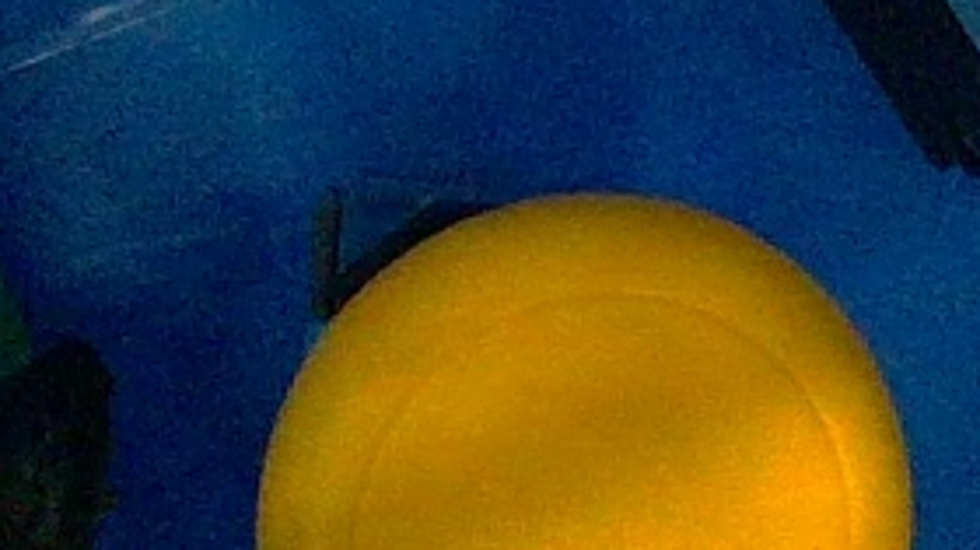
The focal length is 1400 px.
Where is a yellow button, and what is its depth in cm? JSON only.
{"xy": [593, 509], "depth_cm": 7.9}
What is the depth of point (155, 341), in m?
0.154
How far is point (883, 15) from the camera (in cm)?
15.6
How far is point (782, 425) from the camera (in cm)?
8.1
